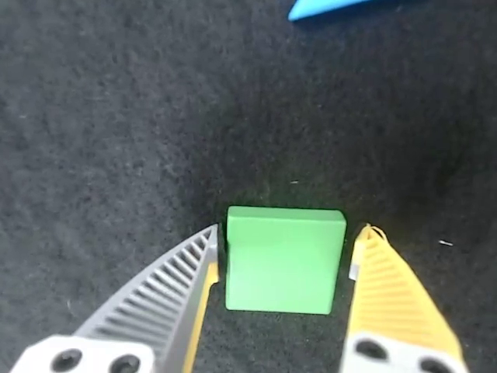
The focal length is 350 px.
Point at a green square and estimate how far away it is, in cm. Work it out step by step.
Pixel: (283, 259)
Edge pixels: (227, 258), (339, 262)
Size in pixels = √((339 - 227)² + (262 - 258)²) = 112 px
Real size ≈ 3.3 cm
Depth = focal length · real size / size in pixels = 350 · 3.3 / 112 = 10.3 cm
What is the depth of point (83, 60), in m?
0.094
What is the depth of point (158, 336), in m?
0.078
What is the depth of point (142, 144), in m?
0.102
